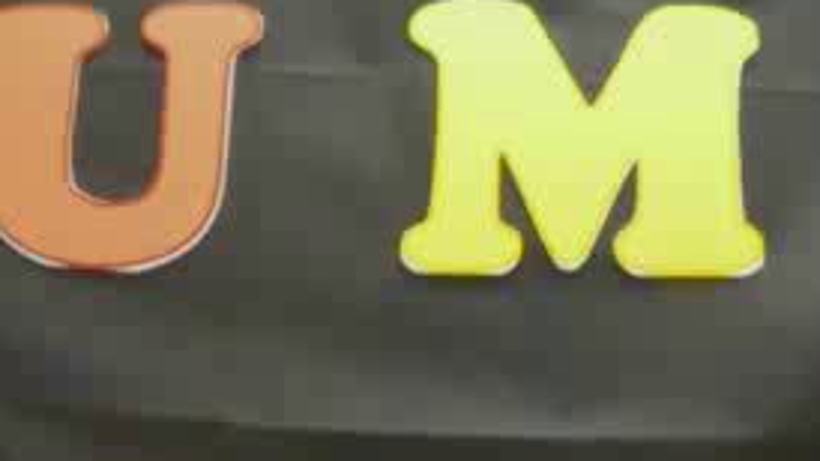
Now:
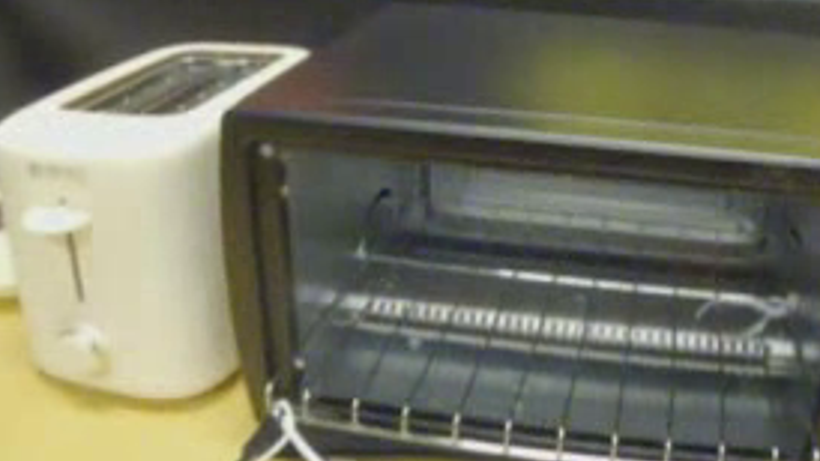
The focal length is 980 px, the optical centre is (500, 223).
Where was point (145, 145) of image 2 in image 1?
out of view
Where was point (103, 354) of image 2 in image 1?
out of view
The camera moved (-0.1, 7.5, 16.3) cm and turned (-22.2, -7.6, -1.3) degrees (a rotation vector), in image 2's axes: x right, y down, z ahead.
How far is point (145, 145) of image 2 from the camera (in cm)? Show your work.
Match in image 1: out of view, so can't triangulate
Depth ≈ 42.3 cm
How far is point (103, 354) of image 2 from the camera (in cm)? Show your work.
Match in image 1: out of view, so can't triangulate
Depth ≈ 46.1 cm
